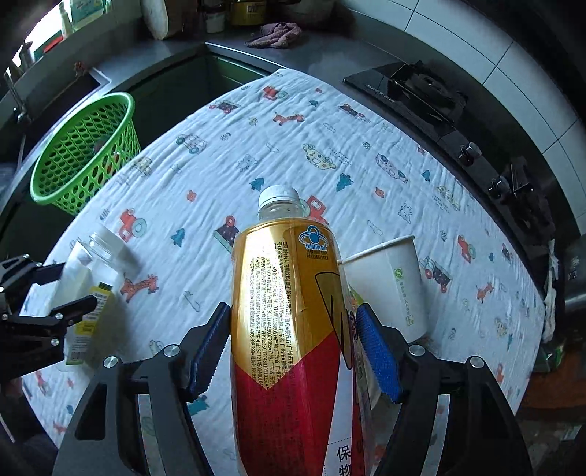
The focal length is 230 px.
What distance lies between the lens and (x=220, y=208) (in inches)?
8.82

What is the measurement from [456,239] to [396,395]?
0.283m

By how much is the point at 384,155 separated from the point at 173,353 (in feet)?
1.073

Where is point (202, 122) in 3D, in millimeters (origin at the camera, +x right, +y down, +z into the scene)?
(-127, -179, 264)

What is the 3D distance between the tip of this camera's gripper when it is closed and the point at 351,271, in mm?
64

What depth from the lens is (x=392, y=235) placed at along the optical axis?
0.240 metres

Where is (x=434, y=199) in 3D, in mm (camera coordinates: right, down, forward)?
(205, -72, 273)

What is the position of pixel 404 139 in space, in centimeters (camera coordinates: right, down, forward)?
(18.7, -18.3, 30.9)

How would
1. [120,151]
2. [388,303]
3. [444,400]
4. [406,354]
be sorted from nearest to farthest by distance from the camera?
[406,354]
[388,303]
[444,400]
[120,151]

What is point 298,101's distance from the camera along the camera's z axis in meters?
0.302

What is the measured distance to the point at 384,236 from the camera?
238mm

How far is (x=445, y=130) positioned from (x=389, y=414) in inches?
21.54

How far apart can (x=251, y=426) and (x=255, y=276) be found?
66 millimetres

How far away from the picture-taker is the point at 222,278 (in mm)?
201

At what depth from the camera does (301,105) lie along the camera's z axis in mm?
300

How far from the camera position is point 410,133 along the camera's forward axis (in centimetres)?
33.7

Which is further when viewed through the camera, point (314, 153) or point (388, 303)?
point (314, 153)

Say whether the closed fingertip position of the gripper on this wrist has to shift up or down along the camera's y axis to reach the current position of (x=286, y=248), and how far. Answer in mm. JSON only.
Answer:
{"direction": "up", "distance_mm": 37}

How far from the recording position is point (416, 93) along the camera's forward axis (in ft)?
1.304

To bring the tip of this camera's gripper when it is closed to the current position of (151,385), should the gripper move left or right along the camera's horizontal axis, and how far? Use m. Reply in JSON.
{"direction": "left", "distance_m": 0.046}

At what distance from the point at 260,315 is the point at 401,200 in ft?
0.806

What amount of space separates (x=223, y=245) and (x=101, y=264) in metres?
0.151

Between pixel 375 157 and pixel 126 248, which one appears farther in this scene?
pixel 375 157

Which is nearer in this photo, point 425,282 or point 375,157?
point 425,282

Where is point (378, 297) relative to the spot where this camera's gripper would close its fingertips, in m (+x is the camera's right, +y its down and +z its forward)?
(0.064, 0.000, 0.030)

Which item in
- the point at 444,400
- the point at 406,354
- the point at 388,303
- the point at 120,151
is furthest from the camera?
the point at 120,151

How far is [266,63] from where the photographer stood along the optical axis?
15.34 inches
